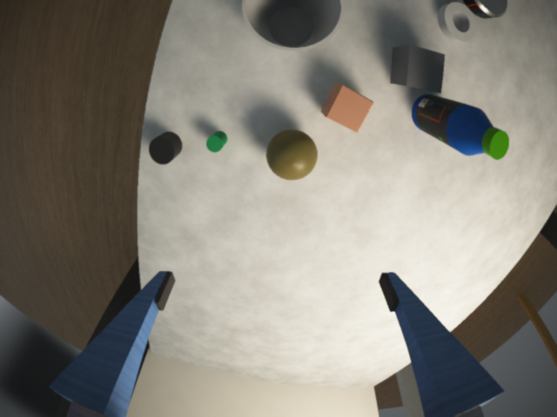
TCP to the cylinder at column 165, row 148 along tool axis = 24.2cm.
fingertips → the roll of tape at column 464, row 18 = 41.2cm.
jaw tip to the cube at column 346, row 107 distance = 23.8cm.
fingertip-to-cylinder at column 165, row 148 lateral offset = Left: 15.4cm.
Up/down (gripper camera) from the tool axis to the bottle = Up.
